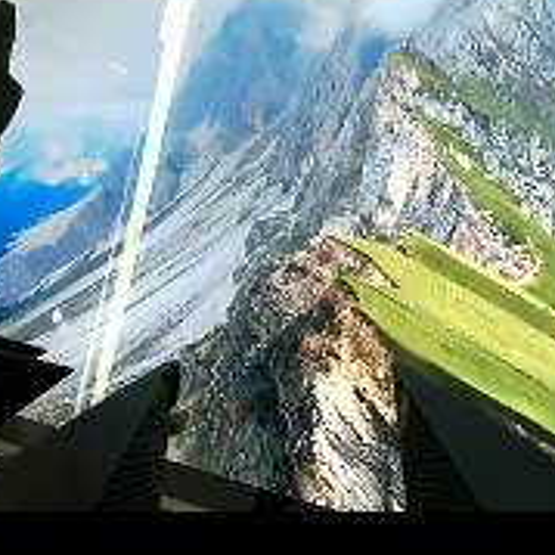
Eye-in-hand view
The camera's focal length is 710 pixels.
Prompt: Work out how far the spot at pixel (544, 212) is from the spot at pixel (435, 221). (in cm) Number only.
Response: 9.4

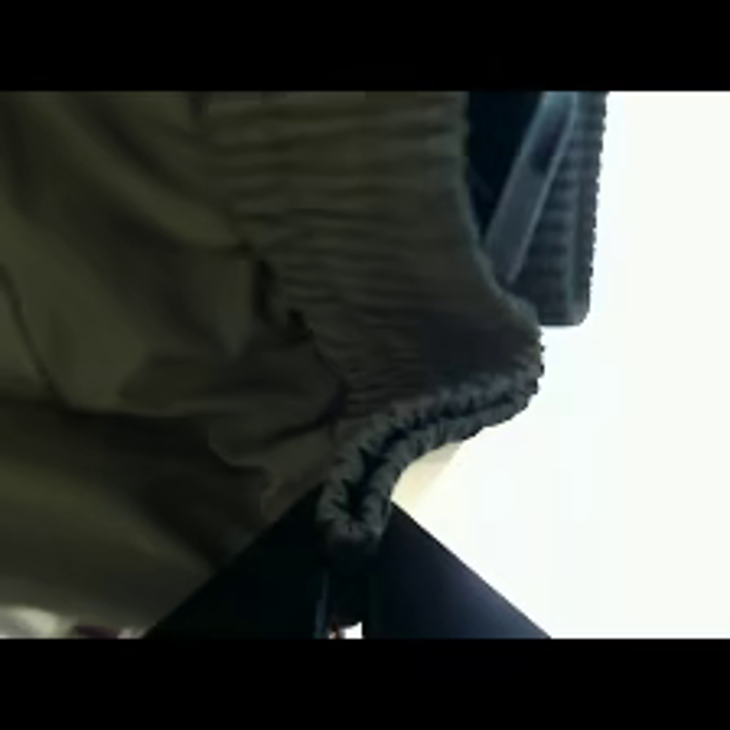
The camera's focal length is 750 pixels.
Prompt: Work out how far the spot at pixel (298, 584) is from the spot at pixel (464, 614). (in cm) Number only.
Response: 2.6

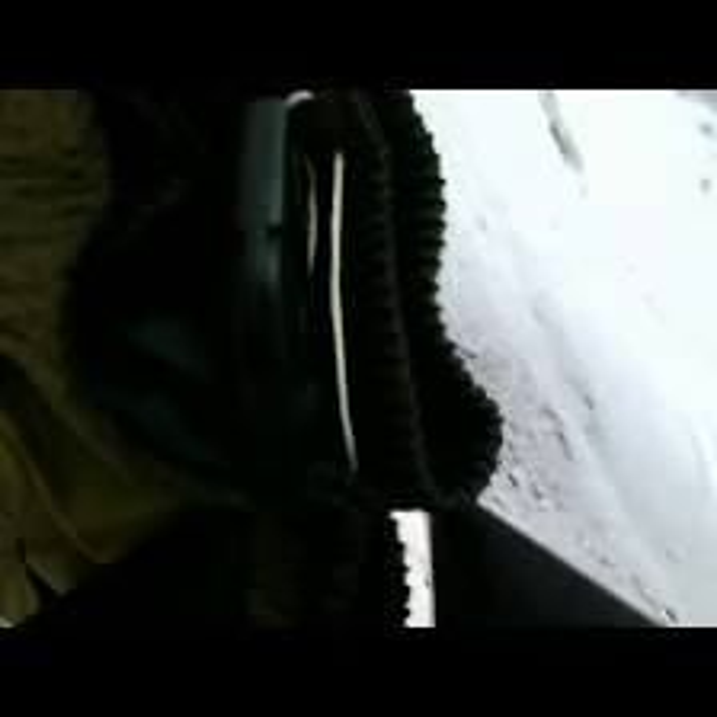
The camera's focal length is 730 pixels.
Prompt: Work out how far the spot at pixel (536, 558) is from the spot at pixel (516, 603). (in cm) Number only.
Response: 1.4

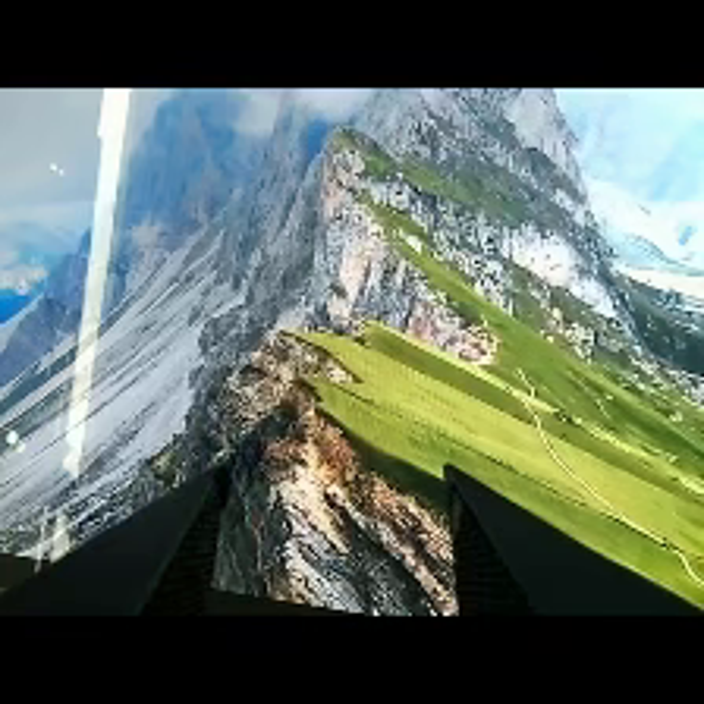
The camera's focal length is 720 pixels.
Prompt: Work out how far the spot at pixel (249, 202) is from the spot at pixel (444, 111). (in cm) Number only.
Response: 20.9

